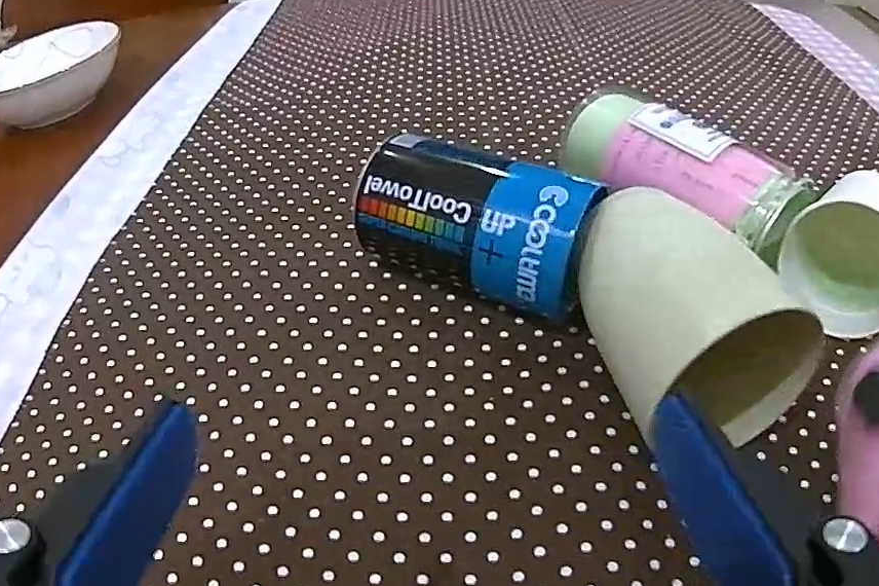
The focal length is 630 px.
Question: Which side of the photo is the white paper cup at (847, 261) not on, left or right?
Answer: left

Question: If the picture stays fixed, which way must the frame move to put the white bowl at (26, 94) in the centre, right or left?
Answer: left

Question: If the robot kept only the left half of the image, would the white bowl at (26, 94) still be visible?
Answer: yes

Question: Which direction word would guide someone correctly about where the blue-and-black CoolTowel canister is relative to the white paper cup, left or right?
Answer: left

